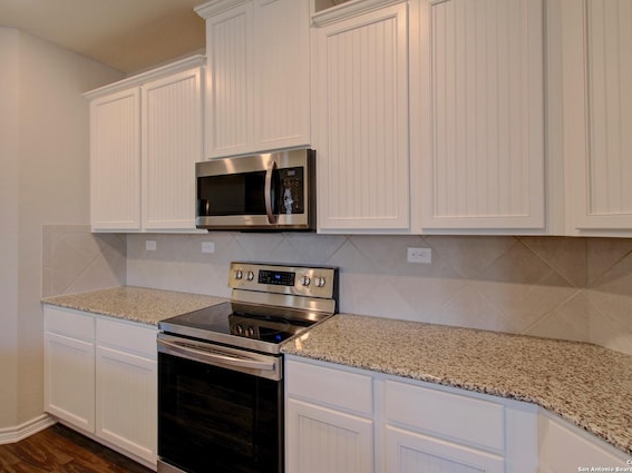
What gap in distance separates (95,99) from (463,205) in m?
2.66

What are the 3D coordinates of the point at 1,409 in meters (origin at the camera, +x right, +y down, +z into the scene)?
(-2.02, 1.11, 2.14)

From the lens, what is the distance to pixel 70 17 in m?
2.06

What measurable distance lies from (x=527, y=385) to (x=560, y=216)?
23.5 inches

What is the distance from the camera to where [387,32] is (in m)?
1.46

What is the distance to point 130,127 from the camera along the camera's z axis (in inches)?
90.1

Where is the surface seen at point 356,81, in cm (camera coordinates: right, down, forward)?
(19, -72, 153)

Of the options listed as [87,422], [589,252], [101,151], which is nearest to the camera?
[589,252]

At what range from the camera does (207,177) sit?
1.88 meters

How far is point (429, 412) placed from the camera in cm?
112

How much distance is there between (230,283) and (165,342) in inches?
23.6

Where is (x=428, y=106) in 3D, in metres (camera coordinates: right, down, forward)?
(0.47, -0.54, 1.39)

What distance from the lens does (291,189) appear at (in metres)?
1.63

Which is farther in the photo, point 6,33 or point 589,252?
point 6,33

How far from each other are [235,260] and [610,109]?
200 centimetres

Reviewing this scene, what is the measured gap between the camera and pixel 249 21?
1778mm

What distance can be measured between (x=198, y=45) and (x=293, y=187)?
159 centimetres

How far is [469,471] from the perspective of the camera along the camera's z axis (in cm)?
106

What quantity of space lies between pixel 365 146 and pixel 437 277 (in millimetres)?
744

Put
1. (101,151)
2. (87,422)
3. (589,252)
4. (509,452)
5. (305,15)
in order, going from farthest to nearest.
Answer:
(101,151) > (87,422) > (305,15) > (589,252) > (509,452)

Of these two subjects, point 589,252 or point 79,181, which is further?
point 79,181

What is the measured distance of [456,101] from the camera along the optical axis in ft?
4.40

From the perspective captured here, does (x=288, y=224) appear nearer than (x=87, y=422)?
Yes
